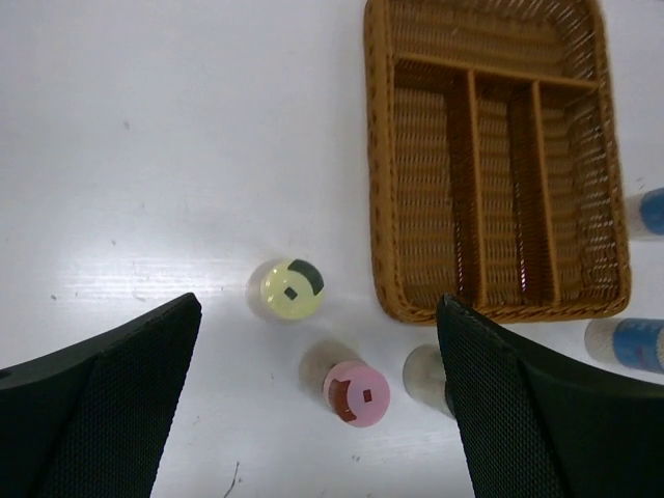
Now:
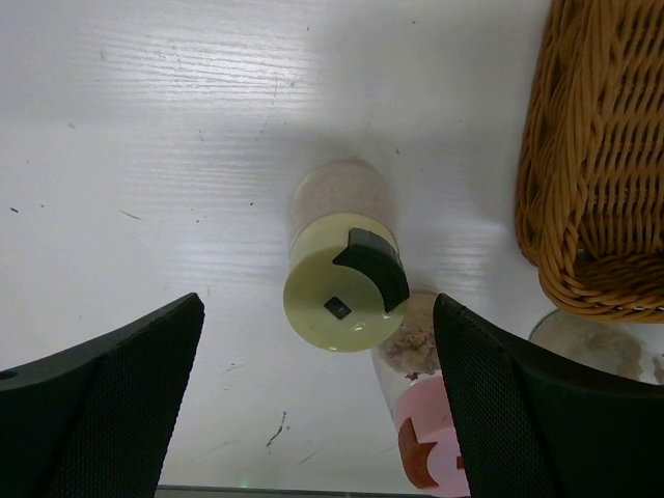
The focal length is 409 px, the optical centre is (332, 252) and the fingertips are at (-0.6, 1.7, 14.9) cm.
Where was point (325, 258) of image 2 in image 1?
[284, 267]
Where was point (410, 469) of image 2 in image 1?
[338, 407]
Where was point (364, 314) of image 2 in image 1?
[303, 296]
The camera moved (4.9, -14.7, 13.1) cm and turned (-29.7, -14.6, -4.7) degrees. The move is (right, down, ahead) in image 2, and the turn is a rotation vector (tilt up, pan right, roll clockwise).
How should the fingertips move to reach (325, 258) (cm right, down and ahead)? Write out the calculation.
Same point in image 1: (284, 267)
Lens distortion: small
With the camera's turn undone = (284, 267) rotated by (29.7, 14.6, 4.7) degrees = (400, 37)
Disparity in y = 37 − 258 = -221 px
Pixels from centre = 37 − 252 = -215 px
Depth = (focal length × move down − pixels from centre × move ahead) / disparity = (409 × (-14.7) − (-215) × 13.1) / (-221) = (-6012.3 − (-2816.5)) / (-221) = -3195.8 / (-221) = 14.5 cm
Right of the camera = (x − centre x) × depth / focal length = (325 − 332) × 14.5 / 409 = -0.2 cm
Down from the camera = (y − centre y) × depth / focal length = (258 − 252) × 14.5 / 409 = 0.2 cm
Offset = (right, down, depth) − fingertips = (-0.2, 0.2, 14.5) − (-0.6, 1.7, 14.9) = (0.4, -1.5, -0.4) cm
If I closed now, would that point be between the fingertips? maybe
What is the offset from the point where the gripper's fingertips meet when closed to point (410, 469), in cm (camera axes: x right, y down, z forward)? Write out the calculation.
Same point in image 1: (338, 407)
Lens distortion: small
With the camera's turn undone = (338, 407) rotated by (29.7, 14.6, 4.7) degrees = (440, 192)
Disparity in y = 192 − 469 = -277 px
Pixels from centre = 192 − 252 = -60 px
Depth = (focal length × move down − pixels from centre × move ahead) / disparity = (409 × (-14.7) − (-60) × 13.1) / (-277) = (-6012.3 − (-786)) / (-277) = -5226.3 / (-277) = 18.9 cm
Right of the camera = (x − centre x) × depth / focal length = (410 − 332) × 18.9 / 409 = 3.6 cm
Down from the camera = (y − centre y) × depth / focal length = (469 − 252) × 18.9 / 409 = 10.0 cm
Offset = (right, down, depth) − fingertips = (3.6, 10.0, 18.9) − (-0.6, 1.7, 14.9) = (4.2, 8.3, 4.0) cm
If I closed now, would that point be between the fingertips? no
